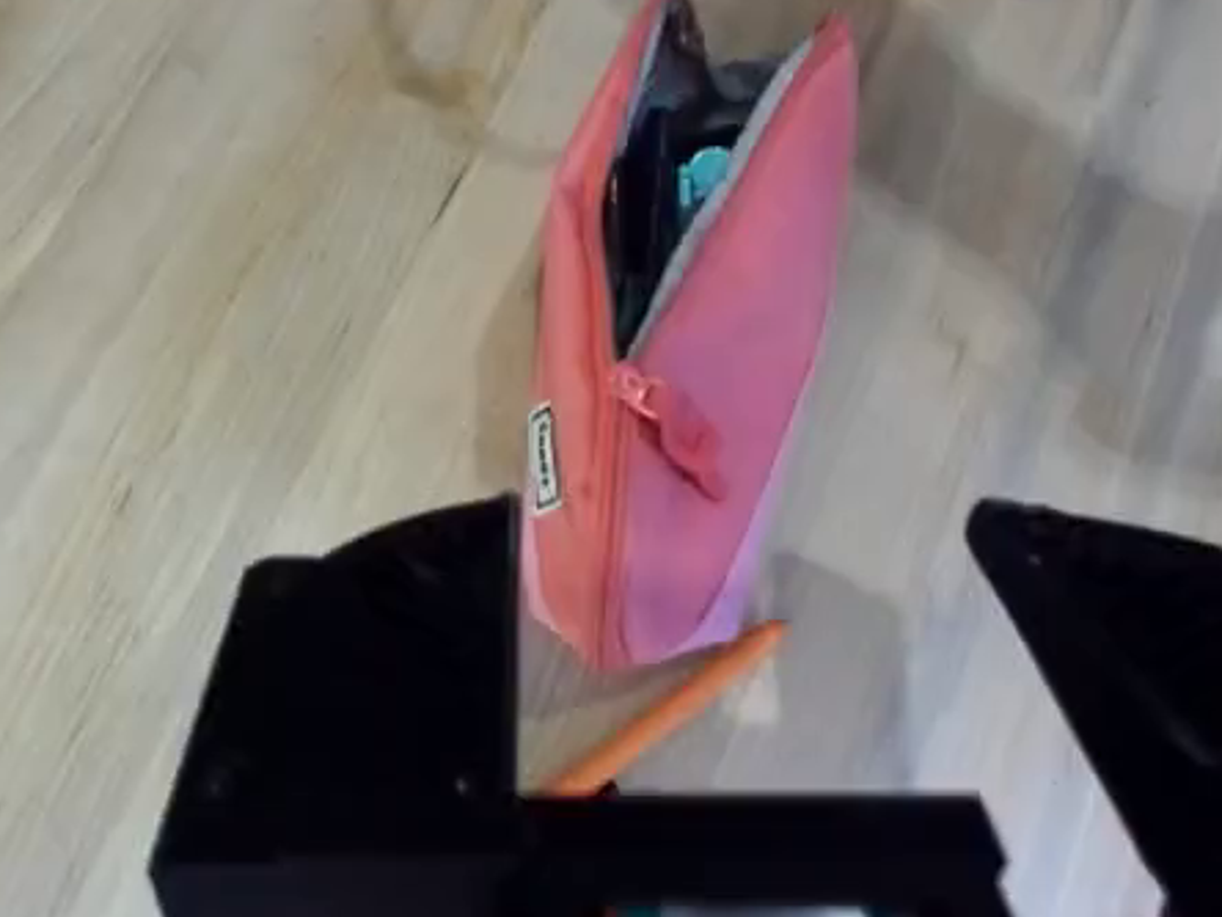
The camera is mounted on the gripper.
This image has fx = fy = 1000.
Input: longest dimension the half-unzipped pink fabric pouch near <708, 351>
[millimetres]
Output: Best guess, 226 mm.
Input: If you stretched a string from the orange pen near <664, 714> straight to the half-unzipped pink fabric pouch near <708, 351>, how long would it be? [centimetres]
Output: roughly 13.0 cm
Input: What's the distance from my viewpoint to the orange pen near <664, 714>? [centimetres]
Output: That's 35.2 cm.
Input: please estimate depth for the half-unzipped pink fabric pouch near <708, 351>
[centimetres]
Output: Maybe 31.5 cm.
